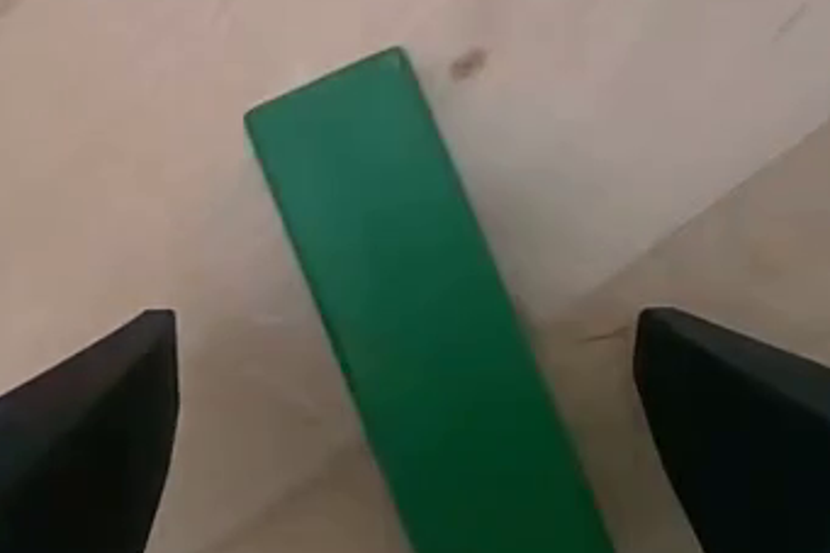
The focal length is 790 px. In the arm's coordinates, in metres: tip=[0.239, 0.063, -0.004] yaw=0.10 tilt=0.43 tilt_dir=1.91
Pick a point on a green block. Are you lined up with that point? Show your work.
Green block: at (470, 439)
Spot straight below the gripper: (400, 353)
Error right in the image: about 0.010 m
Error up in the image: about -0.011 m
Image right, in the arm's axes = (cos(yaw), sin(yaw)) = (cos(0.10), sin(0.10)) = (0.995, 0.100)
Image up, in the arm's axes = (-sin(yaw), cos(yaw)) = (-0.100, 0.995)
Move = error right * image right + error up * image up = 0.010 * (0.995, 0.100) + (-0.011) * (-0.100, 0.995) = (0.011, -0.010) m
Target = tip + move = (0.239, 0.063) + (0.011, -0.010) = (0.250, 0.053) m
Length of the move = sqrt(0.011^2 + (-0.010)^2) = 0.015 m
Lined up (within 0.02 m)? 0.015 < 0.02, so yes
